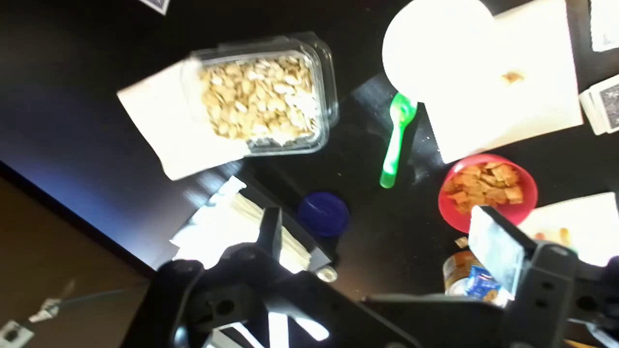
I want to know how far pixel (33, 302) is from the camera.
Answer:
~1.023 m
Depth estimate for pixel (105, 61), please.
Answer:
~0.566 m
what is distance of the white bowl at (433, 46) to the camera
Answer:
~0.392 m
